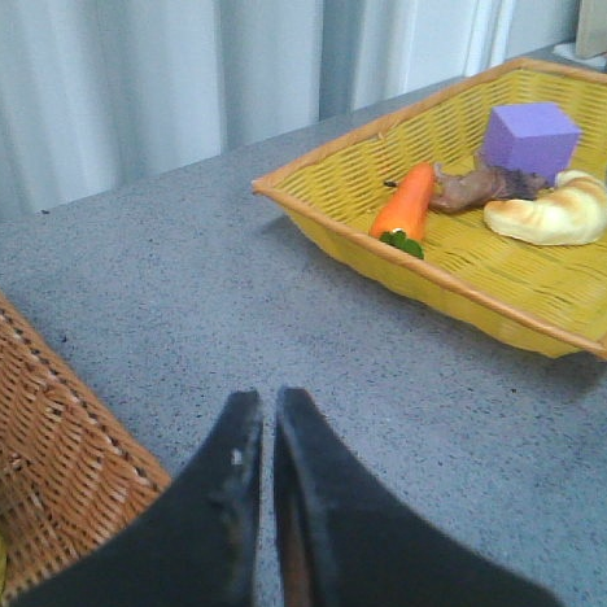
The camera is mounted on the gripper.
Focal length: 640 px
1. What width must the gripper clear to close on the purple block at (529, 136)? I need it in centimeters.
About 7.7 centimeters.
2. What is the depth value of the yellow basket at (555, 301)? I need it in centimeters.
About 47.1 centimeters.
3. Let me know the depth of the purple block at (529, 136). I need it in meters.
About 0.556 meters.
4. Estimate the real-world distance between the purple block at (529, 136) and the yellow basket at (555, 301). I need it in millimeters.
About 165 millimeters.
